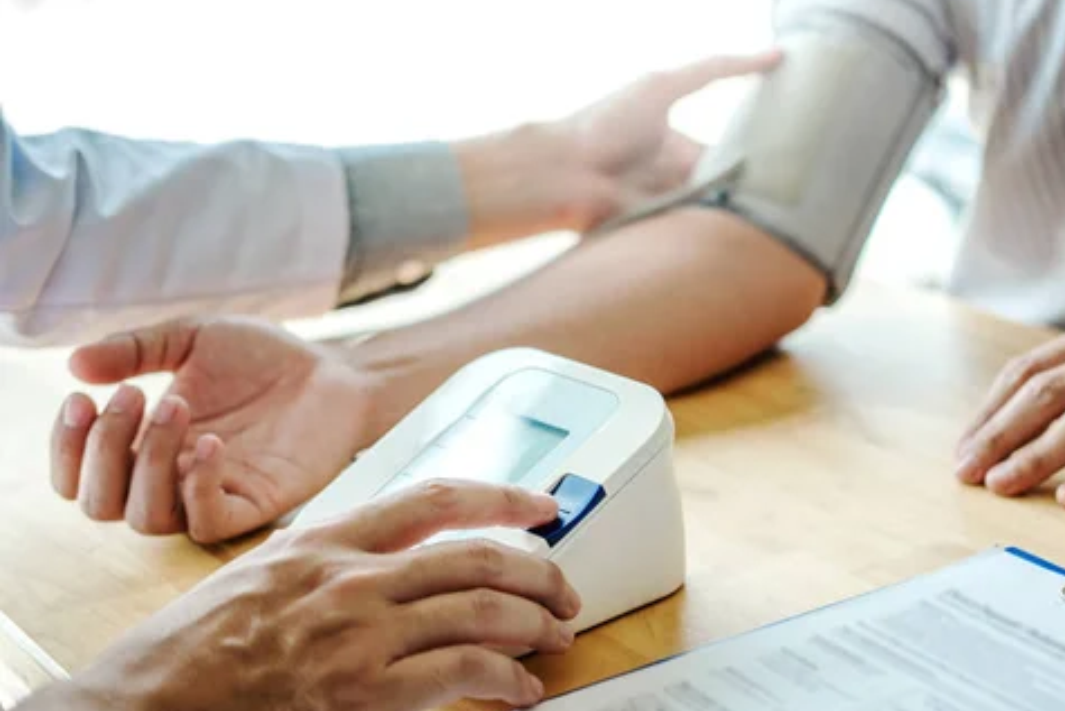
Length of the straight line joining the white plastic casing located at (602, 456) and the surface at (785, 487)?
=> 14.1 cm
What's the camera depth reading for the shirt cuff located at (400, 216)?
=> 120.2 cm
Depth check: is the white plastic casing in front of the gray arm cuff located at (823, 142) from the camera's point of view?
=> Yes
